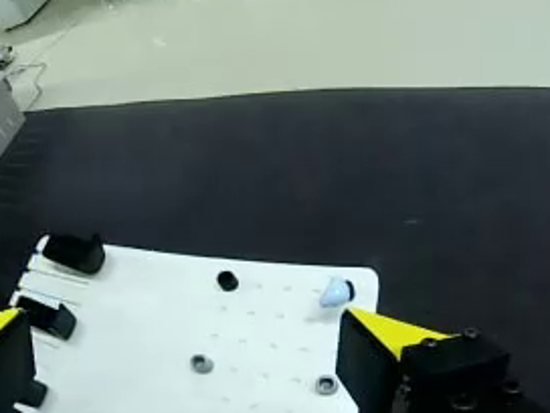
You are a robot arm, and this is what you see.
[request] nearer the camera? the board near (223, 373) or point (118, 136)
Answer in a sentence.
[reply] When the board near (223, 373) and point (118, 136) are compared by distance to the camera, the closer is the board near (223, 373).
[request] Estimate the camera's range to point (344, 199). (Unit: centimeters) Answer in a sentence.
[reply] The estimated depth of point (344, 199) from the camera is 31.6 cm.
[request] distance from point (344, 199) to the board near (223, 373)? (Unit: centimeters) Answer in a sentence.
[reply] The segment joining point (344, 199) and the board near (223, 373) has a length of 15.0 cm.
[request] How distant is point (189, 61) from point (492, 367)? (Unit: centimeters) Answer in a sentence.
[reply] Taking depth into account, point (492, 367) and point (189, 61) are 203.0 cm apart.
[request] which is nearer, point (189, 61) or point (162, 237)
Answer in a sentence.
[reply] Point (189, 61) and point (162, 237) differ in depth, and the closer of them is point (162, 237).
